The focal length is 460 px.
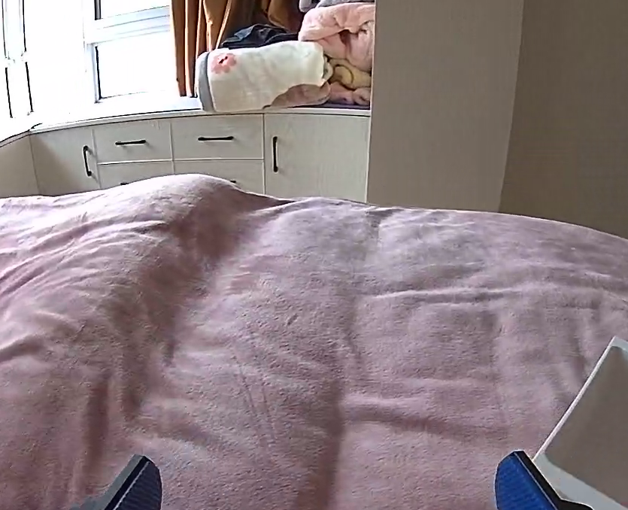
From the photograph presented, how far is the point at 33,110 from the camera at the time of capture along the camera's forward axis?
90.55 inches

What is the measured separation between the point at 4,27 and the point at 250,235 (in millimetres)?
2588

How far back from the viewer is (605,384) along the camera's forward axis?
0.31m

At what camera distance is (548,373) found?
409mm

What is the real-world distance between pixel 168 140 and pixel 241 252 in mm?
1214

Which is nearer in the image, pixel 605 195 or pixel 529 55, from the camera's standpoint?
pixel 529 55

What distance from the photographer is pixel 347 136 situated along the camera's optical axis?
1.52 metres

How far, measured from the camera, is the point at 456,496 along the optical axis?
289 mm

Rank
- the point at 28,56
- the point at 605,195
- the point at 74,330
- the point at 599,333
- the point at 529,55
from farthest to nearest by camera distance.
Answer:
the point at 28,56 > the point at 605,195 > the point at 529,55 > the point at 599,333 > the point at 74,330

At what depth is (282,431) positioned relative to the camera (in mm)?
333

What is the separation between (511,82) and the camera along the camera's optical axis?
3.543ft

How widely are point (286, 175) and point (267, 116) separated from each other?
22.5 centimetres

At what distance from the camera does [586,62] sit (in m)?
1.06

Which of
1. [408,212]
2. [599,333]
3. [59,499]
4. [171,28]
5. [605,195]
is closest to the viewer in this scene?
[59,499]

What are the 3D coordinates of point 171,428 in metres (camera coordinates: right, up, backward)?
(-0.111, -0.130, -0.325)

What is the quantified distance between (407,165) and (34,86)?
7.447 feet

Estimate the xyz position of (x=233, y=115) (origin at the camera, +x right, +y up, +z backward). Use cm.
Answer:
(-28.1, 49.9, -157.0)

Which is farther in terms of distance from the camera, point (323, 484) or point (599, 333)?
point (599, 333)

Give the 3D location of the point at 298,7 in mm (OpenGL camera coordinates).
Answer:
(-65, 1015, -1692)

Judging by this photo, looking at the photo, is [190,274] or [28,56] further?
[28,56]

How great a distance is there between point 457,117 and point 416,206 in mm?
280

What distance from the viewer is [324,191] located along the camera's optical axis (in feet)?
5.32

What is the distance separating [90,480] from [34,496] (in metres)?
0.05
